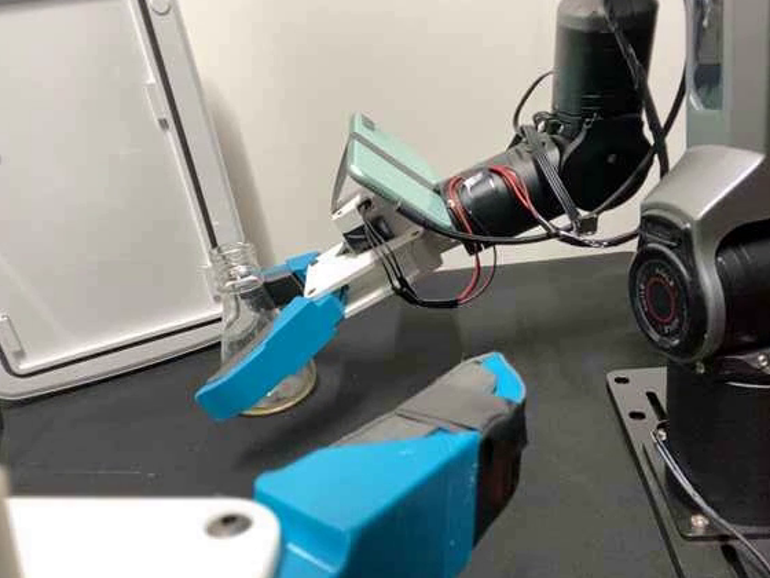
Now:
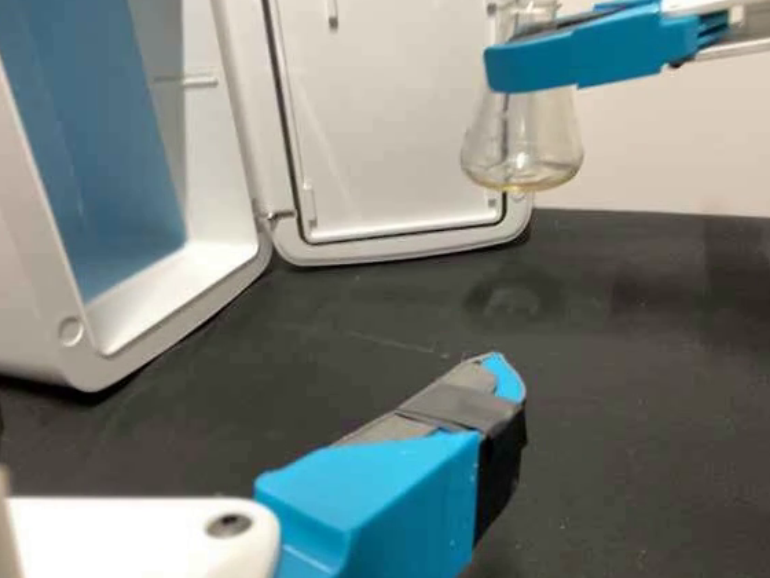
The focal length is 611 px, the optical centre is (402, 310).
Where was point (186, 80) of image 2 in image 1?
out of view
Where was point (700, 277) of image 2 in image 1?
[406, 338]
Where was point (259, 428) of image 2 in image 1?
out of view
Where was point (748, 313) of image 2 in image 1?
[436, 367]
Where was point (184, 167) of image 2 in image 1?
out of view
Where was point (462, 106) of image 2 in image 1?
[158, 215]
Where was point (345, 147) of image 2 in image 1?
[37, 273]
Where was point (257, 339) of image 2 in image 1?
out of view
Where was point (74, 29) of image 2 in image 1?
out of view
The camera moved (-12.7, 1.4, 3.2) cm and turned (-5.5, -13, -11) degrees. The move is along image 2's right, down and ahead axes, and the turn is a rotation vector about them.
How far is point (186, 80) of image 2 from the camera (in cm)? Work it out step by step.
Same point in image 1: out of view, so can't triangulate
Estimated depth ~ 55.9 cm
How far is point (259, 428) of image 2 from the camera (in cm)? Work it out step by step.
Same point in image 1: out of view, so can't triangulate
Estimated depth ~ 40.0 cm
